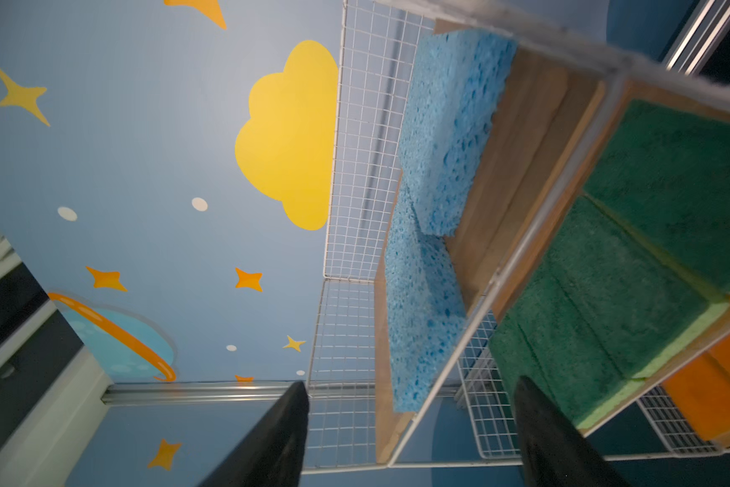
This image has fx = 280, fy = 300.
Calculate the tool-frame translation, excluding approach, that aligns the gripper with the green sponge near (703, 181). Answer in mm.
It's 170 mm right and 43 mm up.

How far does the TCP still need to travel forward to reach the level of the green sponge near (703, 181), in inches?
Looks like 3.8 in.

